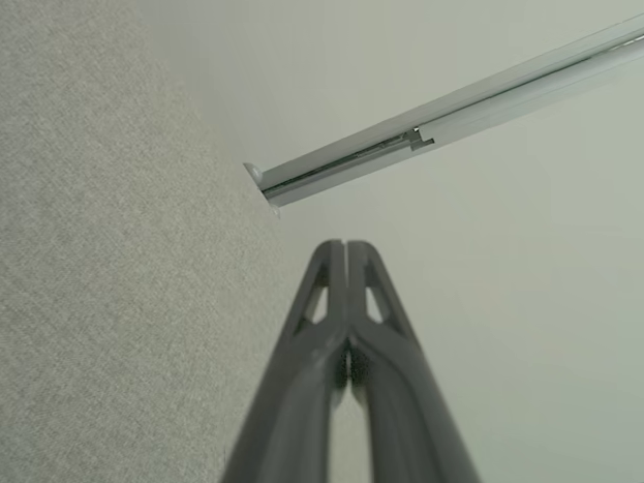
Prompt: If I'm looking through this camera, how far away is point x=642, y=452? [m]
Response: 1.090

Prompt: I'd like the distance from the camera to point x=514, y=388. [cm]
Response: 100.4

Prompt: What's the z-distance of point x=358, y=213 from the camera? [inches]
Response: 31.8

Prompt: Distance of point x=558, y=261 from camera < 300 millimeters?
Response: Nope.

